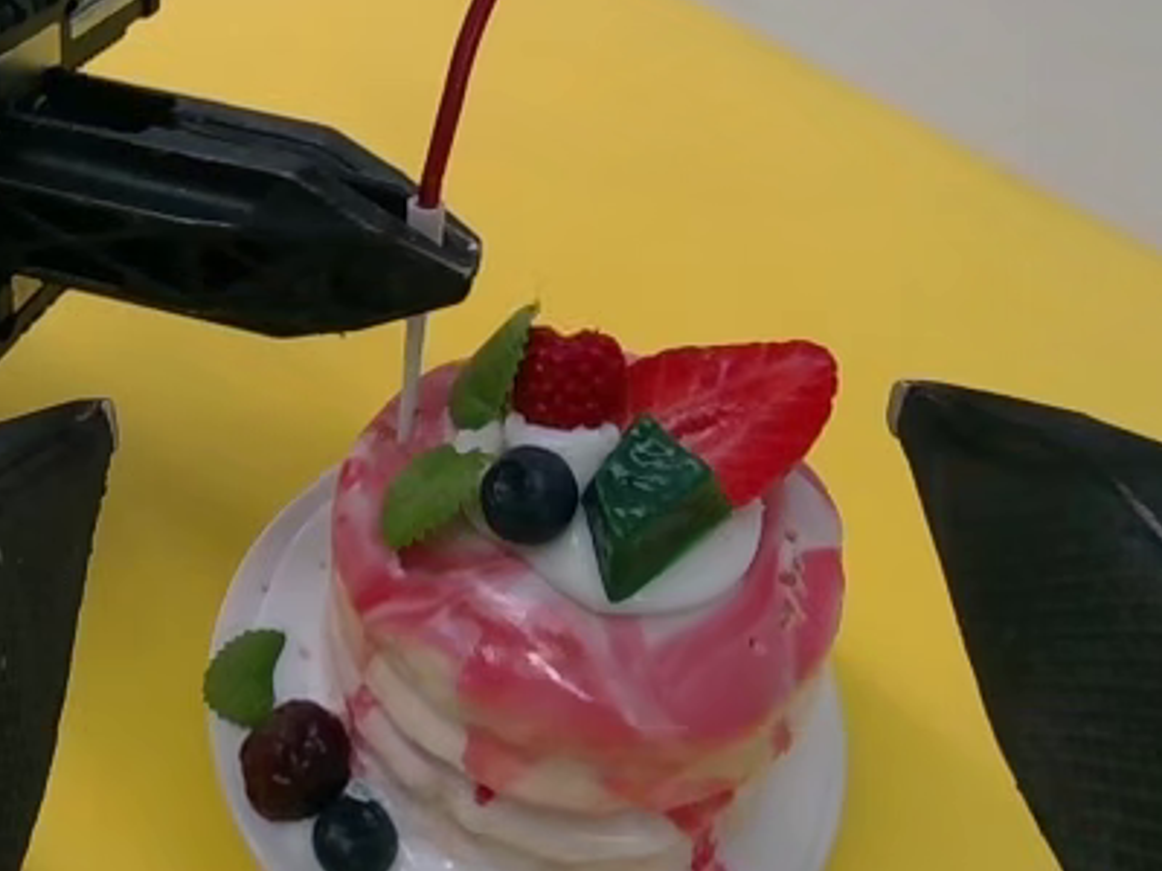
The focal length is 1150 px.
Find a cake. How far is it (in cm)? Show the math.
Position in the image: (591, 582)
Edges: (333, 569), (835, 632)
Size in the image = √((835 - 333)² + (632 - 569)²) = 506 px
Actual size ≈ 7.4 cm
Distance = focal length × actual size / size in the image = 1150 × 7.4 / 506 = 16.8 cm
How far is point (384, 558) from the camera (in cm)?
17.0
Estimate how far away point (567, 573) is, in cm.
16.0
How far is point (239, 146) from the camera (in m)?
0.163
